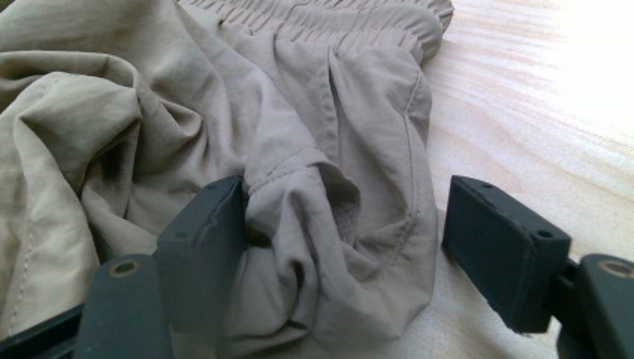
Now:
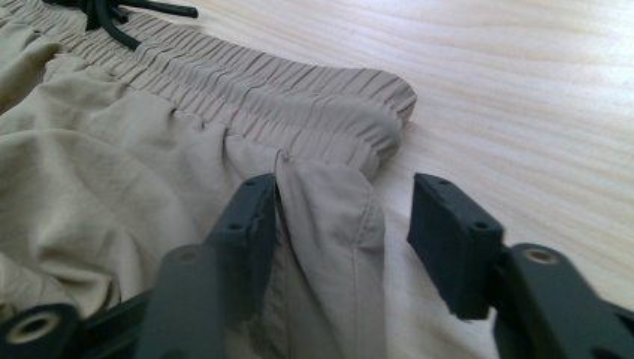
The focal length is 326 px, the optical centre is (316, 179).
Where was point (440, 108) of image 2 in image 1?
[463, 35]
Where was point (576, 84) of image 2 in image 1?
[585, 12]
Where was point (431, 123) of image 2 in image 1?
[456, 47]
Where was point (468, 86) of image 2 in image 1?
[487, 17]
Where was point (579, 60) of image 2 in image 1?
out of view
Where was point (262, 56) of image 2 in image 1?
out of view
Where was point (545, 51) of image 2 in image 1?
out of view
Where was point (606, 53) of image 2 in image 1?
out of view
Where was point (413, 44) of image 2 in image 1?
out of view
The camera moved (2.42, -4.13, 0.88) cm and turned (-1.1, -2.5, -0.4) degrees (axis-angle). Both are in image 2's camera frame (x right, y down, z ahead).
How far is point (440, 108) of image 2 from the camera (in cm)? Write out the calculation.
Same point in image 1: (463, 35)
Lens distortion: small
Without the rotation = (463, 35) rotated by (1.1, 2.5, 0.4) degrees = (483, 25)
Shift in y = 25 - 108 = -83 px
Pixels from centre = 25 - 179 = -154 px
Depth = (focal length · move down - pixels from centre · move ahead) / shift = (326 · (-4.13) - (-154) · 0.88) / (-83) = (-1346.38 - (-135.52)) / (-83) = -1210.86 / (-83) = 14.6 cm
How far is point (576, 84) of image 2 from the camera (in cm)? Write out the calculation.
Same point in image 1: (585, 12)
Lens distortion: small
Without the rotation = (585, 12) rotated by (1.1, 2.5, 0.4) degrees = (614, -1)
Shift in y = -1 - 84 = -85 px
Pixels from centre = -1 - 179 = -180 px
Depth = (focal length · move down - pixels from centre · move ahead) / shift = (326 · (-4.13) - (-180) · 0.88) / (-85) = (-1346.38 - (-158.4)) / (-85) = -1187.98 / (-85) = 14.0 cm
